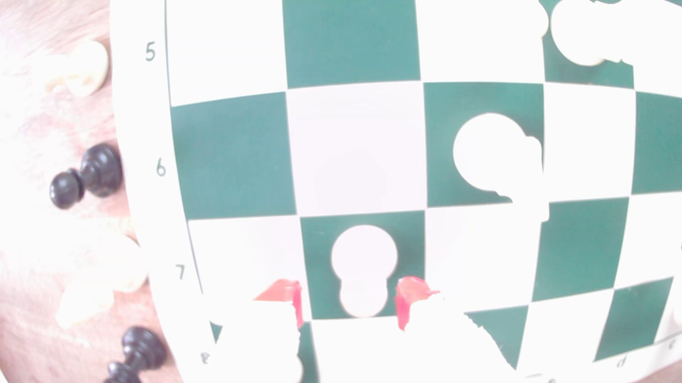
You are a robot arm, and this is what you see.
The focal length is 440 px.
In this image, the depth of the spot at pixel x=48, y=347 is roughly 6.1 inches.
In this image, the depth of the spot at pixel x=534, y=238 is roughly 5.1 inches.
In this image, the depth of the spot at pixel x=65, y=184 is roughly 3.8 inches.
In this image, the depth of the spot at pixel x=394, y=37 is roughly 4.4 inches.
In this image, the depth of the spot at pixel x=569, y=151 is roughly 4.8 inches.
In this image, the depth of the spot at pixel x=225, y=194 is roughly 5.0 inches.
